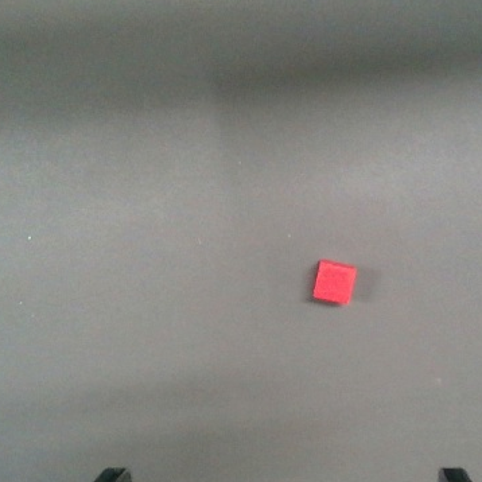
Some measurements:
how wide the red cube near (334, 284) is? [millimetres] around 36mm
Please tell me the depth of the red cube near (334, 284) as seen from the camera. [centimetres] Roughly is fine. around 52cm
